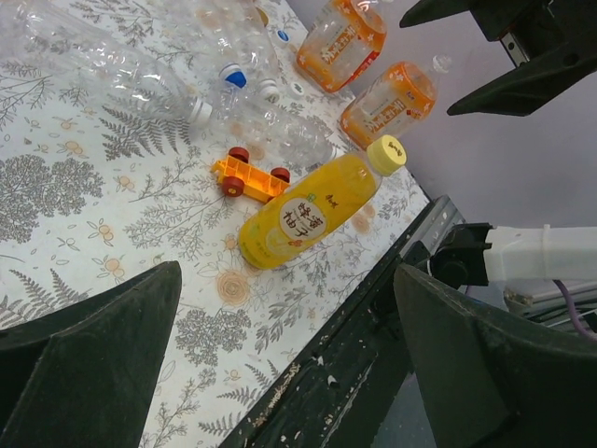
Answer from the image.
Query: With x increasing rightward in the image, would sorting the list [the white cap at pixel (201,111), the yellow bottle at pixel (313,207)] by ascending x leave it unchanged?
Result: Yes.
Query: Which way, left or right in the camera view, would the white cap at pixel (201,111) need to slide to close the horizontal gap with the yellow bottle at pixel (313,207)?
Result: Right.
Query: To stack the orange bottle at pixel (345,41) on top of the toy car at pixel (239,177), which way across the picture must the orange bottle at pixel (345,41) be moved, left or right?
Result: Left.
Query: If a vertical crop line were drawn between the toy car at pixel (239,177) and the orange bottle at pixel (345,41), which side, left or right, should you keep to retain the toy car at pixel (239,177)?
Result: Left.
